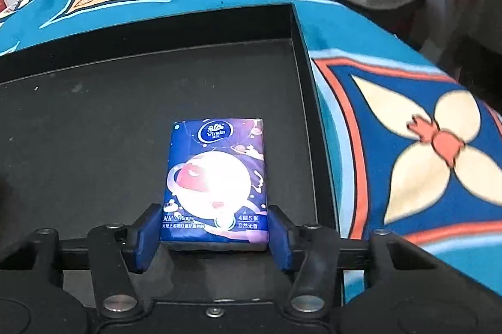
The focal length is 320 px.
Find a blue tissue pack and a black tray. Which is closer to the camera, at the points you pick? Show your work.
Blue tissue pack: pixel (216, 199), depth ≈ 13.0 cm
Black tray: pixel (68, 121), depth ≈ 23.2 cm
Compare the depths: 13.0 < 23.2
Closer: blue tissue pack
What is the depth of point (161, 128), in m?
0.211
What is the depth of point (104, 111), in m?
0.231
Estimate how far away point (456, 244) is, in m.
0.132
